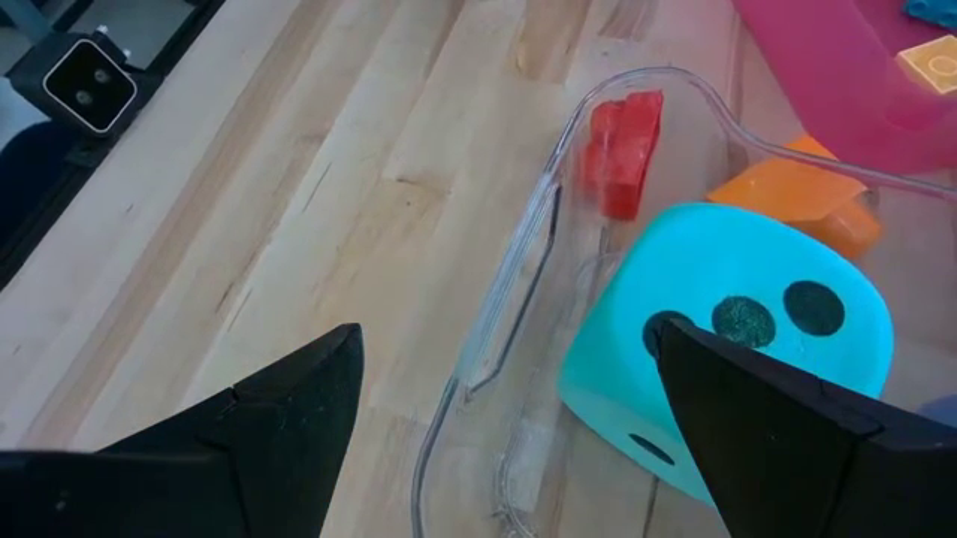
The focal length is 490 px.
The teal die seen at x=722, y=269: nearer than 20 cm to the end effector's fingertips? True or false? true
